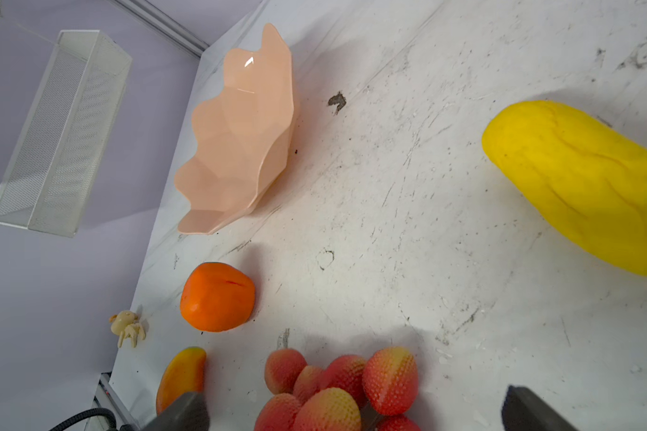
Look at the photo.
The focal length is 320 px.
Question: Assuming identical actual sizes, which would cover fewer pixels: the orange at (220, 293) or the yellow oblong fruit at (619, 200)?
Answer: The orange

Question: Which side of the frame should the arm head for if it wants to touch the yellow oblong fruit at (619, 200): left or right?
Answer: Right

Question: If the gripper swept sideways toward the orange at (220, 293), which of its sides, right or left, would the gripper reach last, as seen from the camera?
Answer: Left

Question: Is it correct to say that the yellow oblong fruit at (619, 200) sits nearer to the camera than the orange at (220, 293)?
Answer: Yes

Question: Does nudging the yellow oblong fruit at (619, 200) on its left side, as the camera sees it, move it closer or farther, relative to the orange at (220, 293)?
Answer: Farther

